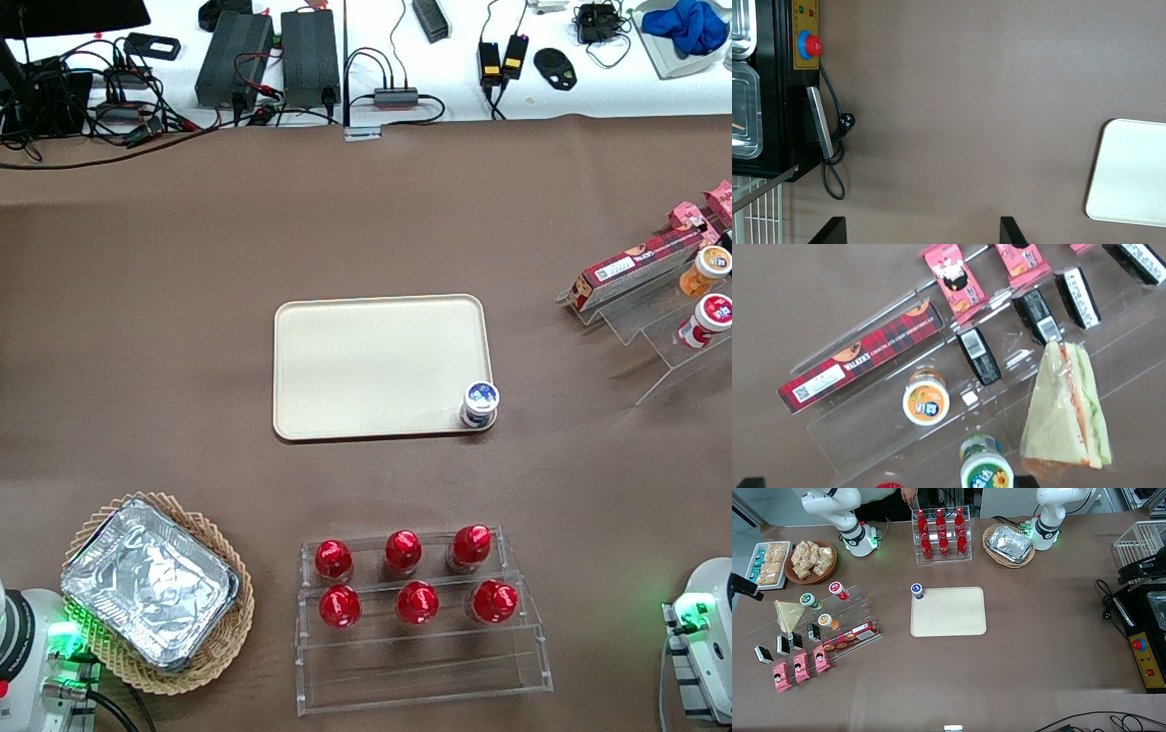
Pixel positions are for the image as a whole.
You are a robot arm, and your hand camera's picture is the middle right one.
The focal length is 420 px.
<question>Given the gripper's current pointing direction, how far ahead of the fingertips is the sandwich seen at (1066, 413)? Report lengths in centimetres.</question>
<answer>Measured along the approach axis, the fingertips are short of the sandwich seen at (1066, 413) by 27.0 cm.</answer>
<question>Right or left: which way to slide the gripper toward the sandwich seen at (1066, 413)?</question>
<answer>The lateral correction needed for the sandwich seen at (1066, 413) is to the right.</answer>
